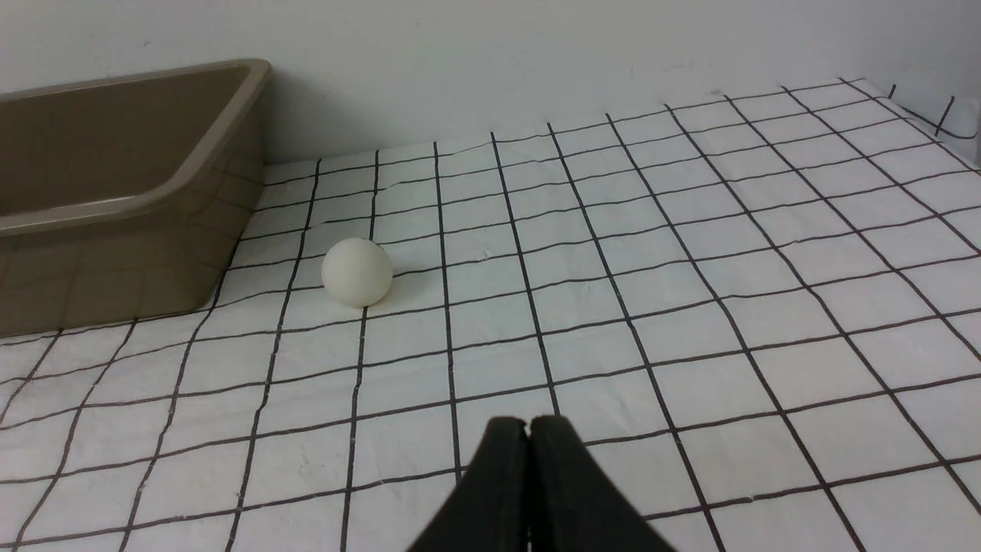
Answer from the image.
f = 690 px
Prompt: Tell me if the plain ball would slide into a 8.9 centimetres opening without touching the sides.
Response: Yes.

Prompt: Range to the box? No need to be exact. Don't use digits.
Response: Thirty-nine centimetres.

